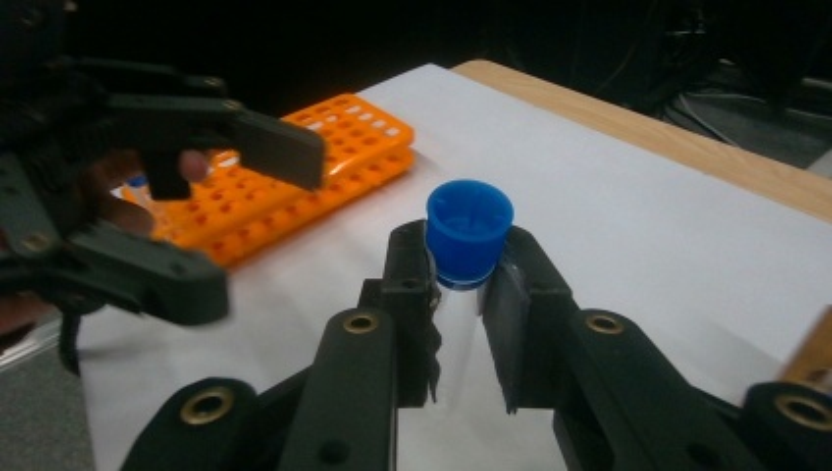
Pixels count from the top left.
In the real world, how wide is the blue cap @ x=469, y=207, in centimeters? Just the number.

1.3

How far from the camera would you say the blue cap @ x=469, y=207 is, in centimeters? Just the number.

7.6

